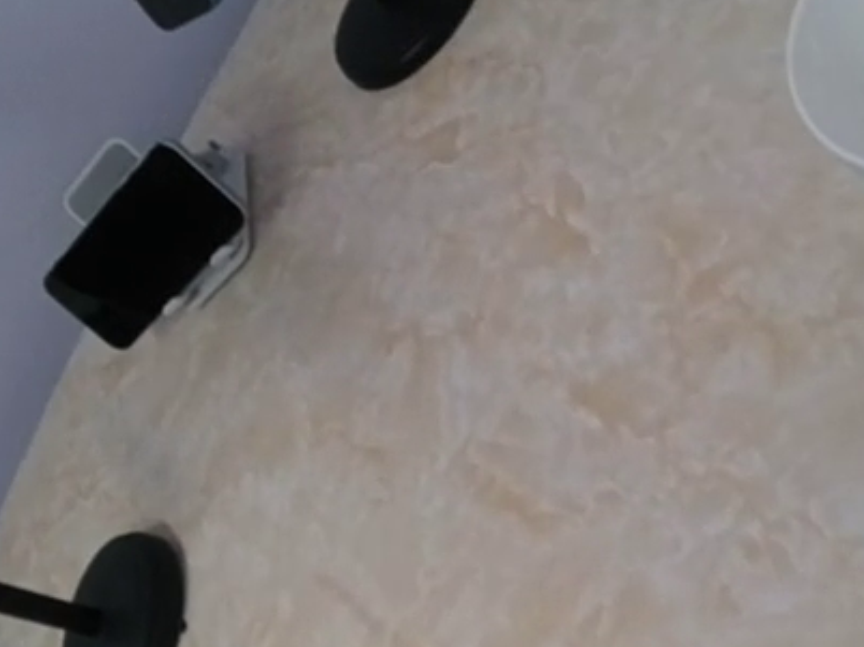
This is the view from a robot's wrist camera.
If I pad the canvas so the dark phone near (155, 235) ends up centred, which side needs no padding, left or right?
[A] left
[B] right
B
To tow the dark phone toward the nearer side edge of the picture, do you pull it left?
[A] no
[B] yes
B
